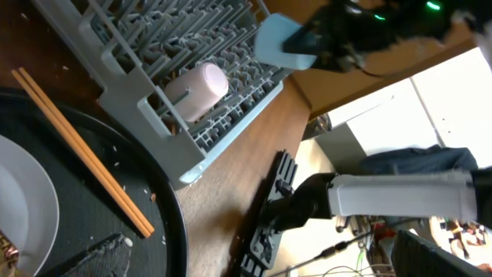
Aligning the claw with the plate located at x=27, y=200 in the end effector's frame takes 24.3 cm left and 9.6 cm down.
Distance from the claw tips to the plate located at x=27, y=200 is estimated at 30.2 cm.
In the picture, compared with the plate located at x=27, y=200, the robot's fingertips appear lower.
